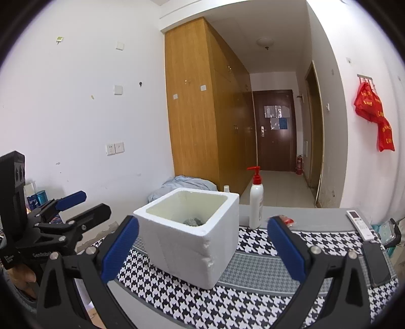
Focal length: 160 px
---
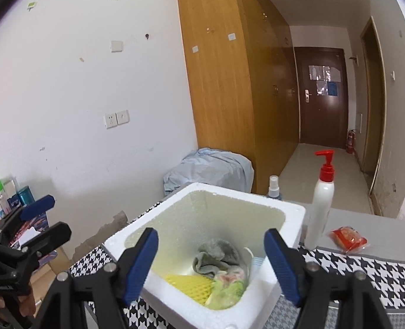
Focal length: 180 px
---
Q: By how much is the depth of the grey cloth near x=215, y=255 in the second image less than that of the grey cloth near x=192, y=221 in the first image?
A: 0.15 m
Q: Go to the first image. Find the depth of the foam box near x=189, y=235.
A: 0.23 m
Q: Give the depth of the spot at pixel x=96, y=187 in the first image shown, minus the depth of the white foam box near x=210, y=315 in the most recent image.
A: 0.92 m
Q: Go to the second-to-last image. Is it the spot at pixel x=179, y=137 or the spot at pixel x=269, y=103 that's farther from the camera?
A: the spot at pixel x=269, y=103
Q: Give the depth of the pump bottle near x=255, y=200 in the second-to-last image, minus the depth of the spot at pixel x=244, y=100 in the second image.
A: -0.87 m
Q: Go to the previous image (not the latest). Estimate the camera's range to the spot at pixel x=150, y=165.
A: 1.53 m
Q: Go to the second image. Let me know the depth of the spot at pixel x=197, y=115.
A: 1.63 m
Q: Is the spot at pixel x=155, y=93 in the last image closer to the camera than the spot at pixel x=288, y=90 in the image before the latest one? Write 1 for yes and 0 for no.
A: 1
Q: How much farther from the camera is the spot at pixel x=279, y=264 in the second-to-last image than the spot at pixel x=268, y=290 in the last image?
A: 0.19 m
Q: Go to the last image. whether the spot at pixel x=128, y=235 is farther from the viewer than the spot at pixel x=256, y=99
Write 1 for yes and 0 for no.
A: 0
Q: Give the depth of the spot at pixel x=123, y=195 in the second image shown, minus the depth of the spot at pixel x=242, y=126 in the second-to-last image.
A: -1.33 m
